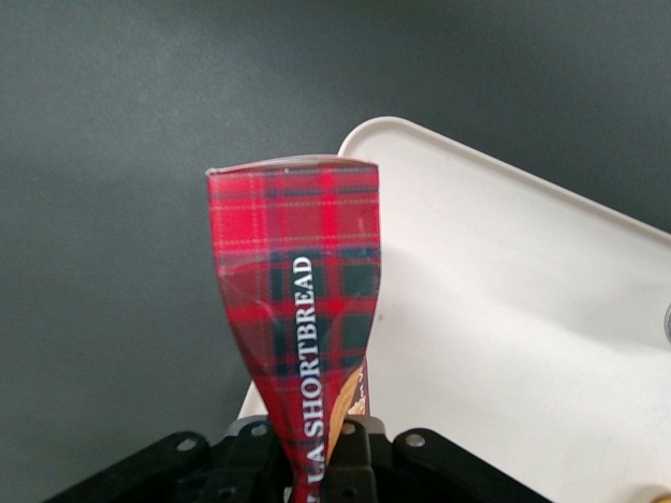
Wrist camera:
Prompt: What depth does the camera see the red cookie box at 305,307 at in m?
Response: 0.094 m

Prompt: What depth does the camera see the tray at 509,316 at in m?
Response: 0.298 m

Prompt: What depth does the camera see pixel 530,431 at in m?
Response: 0.308 m

